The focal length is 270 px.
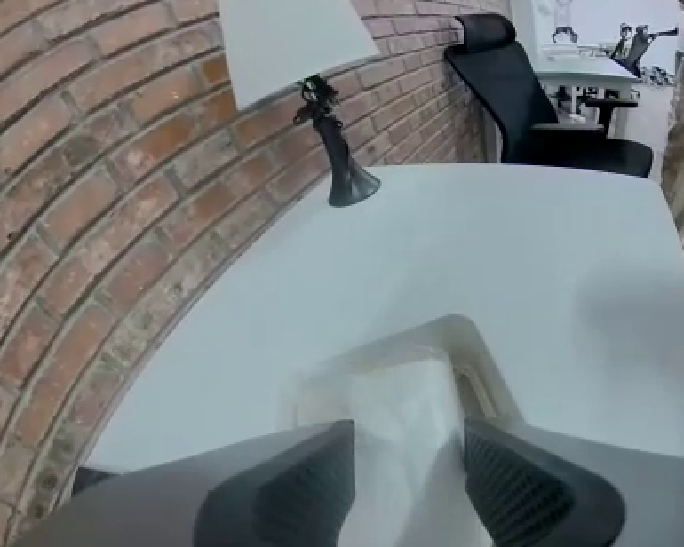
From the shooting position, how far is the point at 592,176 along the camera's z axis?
257 mm

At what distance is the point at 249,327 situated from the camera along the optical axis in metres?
0.324

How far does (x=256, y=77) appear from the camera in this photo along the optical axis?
292mm

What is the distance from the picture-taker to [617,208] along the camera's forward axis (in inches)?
8.04

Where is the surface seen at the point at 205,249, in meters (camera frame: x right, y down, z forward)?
(-0.221, -0.040, 0.435)

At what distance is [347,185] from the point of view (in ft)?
1.432

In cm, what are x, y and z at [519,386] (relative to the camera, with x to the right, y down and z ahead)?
(11.9, 7.9, 14.7)

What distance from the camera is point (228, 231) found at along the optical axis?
45.9cm

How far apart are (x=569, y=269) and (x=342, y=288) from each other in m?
0.236

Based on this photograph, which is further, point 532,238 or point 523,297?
point 532,238

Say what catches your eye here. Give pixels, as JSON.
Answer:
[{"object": "shallow pale container", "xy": [457, 331]}, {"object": "white packet", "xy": [404, 539]}]

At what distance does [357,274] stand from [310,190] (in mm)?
311

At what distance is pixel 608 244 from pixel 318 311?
1.030ft

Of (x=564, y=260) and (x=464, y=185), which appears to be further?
(x=464, y=185)

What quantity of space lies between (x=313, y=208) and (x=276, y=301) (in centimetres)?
21.1

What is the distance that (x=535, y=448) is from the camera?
0.175 feet

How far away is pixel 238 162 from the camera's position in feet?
1.475
